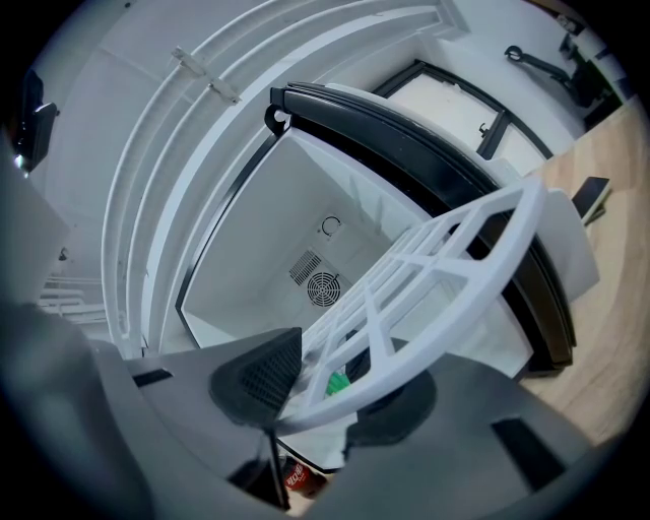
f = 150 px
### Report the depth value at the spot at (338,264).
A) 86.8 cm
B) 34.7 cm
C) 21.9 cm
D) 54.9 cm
B)

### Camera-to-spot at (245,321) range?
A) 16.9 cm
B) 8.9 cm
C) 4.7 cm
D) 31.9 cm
D)

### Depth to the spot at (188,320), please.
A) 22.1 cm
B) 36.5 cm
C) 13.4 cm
A)

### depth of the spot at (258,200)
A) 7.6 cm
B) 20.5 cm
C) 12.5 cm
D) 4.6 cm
B)

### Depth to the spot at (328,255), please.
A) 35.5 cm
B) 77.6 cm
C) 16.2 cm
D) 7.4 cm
A)

